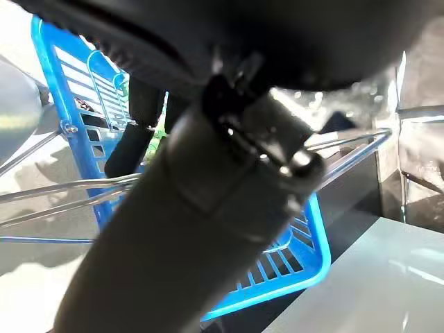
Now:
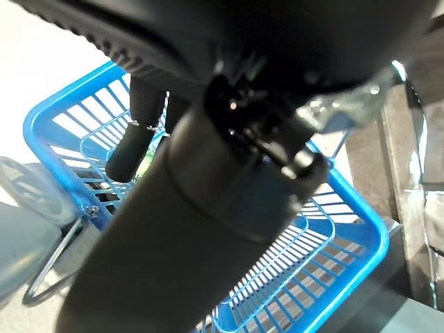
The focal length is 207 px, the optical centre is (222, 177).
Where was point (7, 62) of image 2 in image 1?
out of view
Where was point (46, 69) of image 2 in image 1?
out of view
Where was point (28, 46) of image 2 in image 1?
out of view
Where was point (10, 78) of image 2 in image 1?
out of view
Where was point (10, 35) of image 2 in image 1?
out of view
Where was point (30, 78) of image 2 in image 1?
out of view
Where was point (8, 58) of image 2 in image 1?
out of view
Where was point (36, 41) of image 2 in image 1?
out of view
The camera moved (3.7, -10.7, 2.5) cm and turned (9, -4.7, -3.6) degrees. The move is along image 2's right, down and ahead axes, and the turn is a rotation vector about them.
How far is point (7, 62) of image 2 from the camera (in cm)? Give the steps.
Match in image 1: out of view, so can't triangulate
Depth ≈ 34.1 cm
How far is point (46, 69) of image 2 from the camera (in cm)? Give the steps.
Match in image 1: out of view, so can't triangulate
Depth ≈ 36.5 cm
